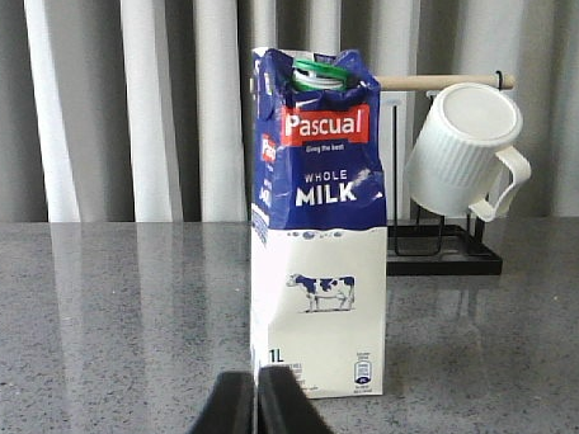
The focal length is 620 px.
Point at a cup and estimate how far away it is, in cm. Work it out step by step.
Position in the image: (461, 152)
Edge pixels: (448, 216), (501, 93)
Span in the image = √((501 - 448)² + (216 - 93)²) = 134 px
True span ≈ 11.5 cm
Depth = focal length · true span / span in the image = 620 · 11.5 / 134 = 53.2 cm
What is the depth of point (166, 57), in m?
0.721
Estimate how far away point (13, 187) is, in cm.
78.1
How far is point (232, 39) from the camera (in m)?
0.701
